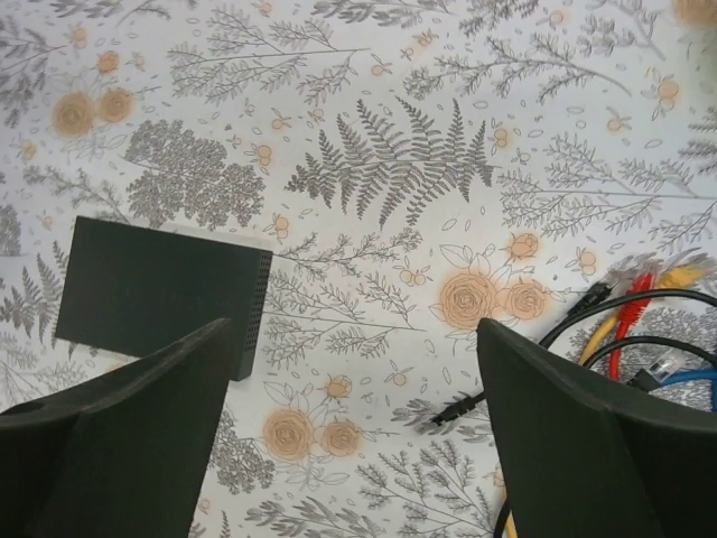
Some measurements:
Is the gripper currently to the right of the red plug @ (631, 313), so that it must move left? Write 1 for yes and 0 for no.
0
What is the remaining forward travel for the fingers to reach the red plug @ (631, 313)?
Approximately 0.086 m.
